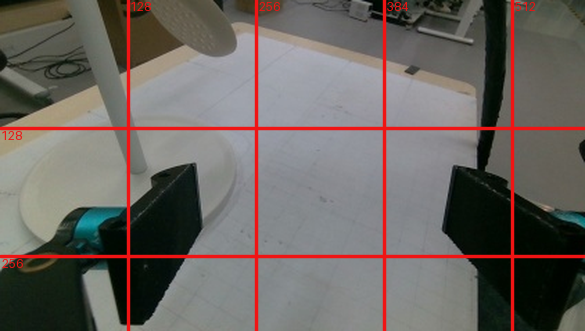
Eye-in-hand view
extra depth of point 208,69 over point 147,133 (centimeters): 16.2
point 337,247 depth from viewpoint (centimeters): 29.1
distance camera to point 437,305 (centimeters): 25.8
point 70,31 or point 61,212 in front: point 61,212
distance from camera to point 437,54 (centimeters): 255.2
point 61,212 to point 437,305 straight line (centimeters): 34.9
